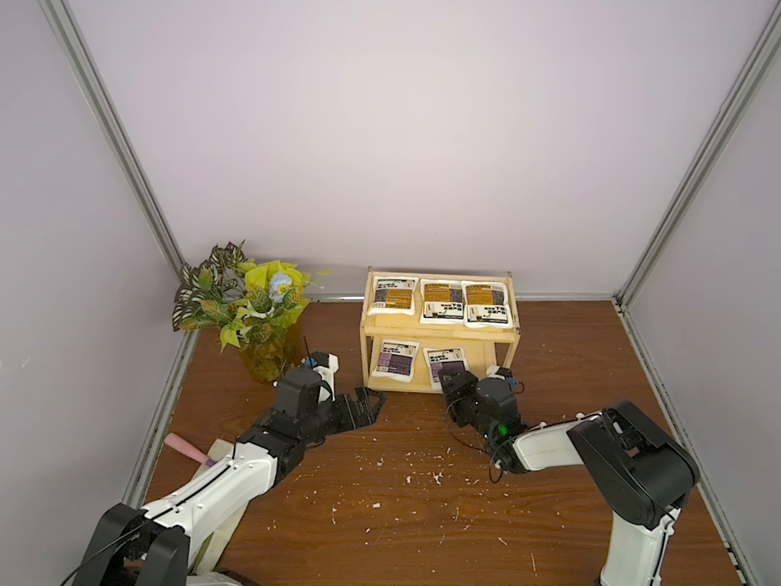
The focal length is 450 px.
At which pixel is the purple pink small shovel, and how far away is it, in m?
(185, 447), 0.946 m
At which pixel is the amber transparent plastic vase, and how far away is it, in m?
(267, 352), 1.079 m
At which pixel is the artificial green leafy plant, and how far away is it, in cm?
(226, 291), 101.9 cm
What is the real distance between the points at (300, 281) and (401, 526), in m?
0.526
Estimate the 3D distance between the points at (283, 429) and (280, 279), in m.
0.360
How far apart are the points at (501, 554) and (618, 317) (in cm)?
73.2
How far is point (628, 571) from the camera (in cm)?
60.3
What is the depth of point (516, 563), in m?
0.818
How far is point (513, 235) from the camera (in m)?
1.108
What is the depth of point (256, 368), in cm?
105.5
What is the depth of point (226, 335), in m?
0.881
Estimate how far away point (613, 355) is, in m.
1.132
